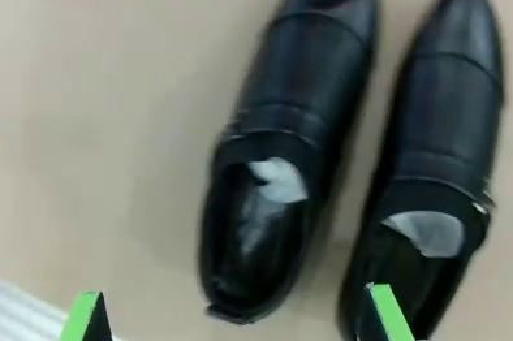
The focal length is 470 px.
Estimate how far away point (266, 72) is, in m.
0.303
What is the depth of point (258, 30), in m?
0.360
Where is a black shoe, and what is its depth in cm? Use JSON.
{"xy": [277, 149], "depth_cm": 26.7}
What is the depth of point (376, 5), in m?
0.313
